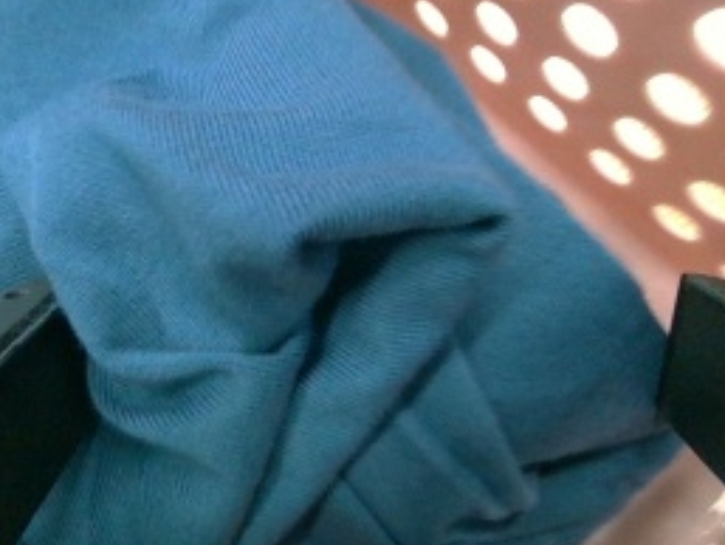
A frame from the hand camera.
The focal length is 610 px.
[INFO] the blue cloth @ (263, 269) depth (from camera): 2.2 inches
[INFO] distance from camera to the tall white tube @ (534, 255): No tall white tube in this image
